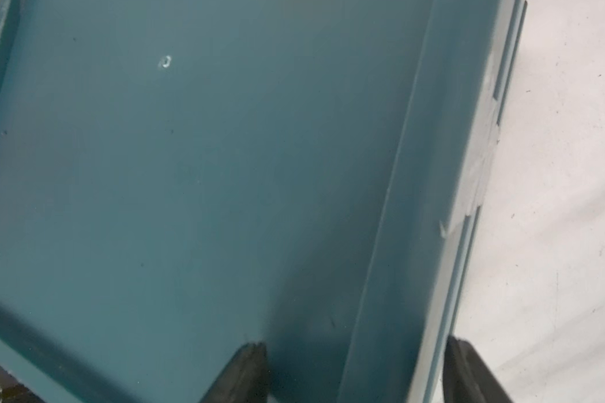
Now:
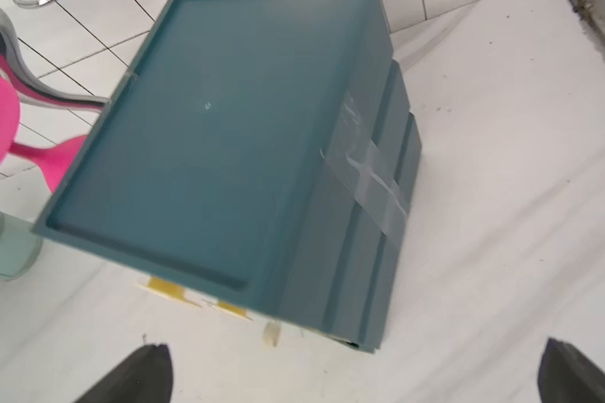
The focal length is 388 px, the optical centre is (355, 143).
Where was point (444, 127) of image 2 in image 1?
[555, 5]
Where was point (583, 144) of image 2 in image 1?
out of view
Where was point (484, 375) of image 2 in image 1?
[597, 363]
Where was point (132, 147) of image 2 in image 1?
[46, 146]
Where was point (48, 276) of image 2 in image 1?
hidden
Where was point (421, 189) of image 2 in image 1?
[515, 105]
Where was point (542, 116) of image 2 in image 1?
out of view
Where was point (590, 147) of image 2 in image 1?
out of view
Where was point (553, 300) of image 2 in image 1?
out of view
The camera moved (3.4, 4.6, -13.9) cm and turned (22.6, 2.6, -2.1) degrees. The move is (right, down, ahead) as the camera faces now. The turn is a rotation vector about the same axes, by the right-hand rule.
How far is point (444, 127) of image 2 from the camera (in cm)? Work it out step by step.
Match in image 1: (555, 5)
Lens distortion: small, but non-square pixels can throw off triangulation
Depth by eye ≈ 45.2 cm
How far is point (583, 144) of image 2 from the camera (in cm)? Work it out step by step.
Match in image 1: out of view, so can't triangulate
Depth by eye ≈ 39.5 cm
